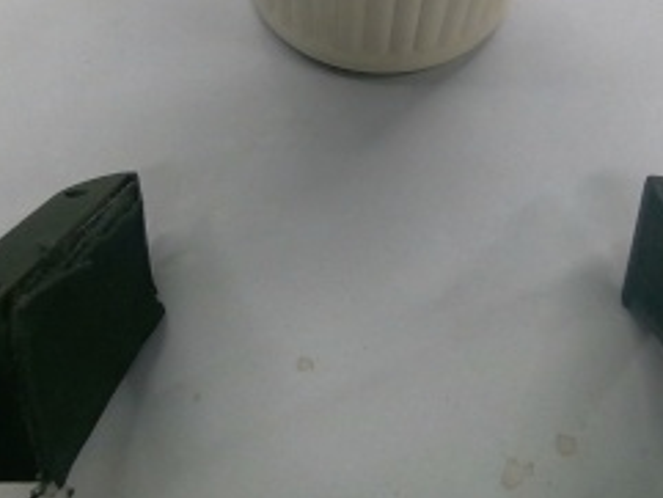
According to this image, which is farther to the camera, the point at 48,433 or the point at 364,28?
the point at 364,28

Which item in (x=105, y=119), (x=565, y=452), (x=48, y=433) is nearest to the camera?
(x=48, y=433)

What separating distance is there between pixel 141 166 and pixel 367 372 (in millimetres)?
57

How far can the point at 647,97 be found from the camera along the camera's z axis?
0.391 ft

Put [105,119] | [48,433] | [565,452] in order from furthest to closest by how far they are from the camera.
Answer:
[105,119]
[565,452]
[48,433]

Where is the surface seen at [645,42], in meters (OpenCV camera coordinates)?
(0.068, -0.045, 0.125)

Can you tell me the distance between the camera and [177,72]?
121 millimetres

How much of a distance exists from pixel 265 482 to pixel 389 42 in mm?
80

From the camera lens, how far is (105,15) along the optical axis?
0.414 ft

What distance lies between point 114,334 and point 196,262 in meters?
0.027

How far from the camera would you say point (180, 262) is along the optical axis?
0.348ft

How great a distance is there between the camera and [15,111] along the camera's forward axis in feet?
0.385

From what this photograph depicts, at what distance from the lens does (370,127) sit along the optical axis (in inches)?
4.57

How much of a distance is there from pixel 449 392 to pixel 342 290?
0.025 meters

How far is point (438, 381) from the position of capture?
0.099 meters

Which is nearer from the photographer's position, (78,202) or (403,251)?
(78,202)

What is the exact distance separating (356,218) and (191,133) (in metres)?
0.037

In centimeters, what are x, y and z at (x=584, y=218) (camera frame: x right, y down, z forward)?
(4.7, -0.6, 10.9)

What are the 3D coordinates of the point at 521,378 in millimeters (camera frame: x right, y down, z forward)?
(31, 21, 99)

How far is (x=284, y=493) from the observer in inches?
3.64

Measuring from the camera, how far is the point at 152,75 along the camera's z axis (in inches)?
4.75

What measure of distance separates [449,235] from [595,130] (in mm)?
39

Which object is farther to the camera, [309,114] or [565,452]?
[309,114]
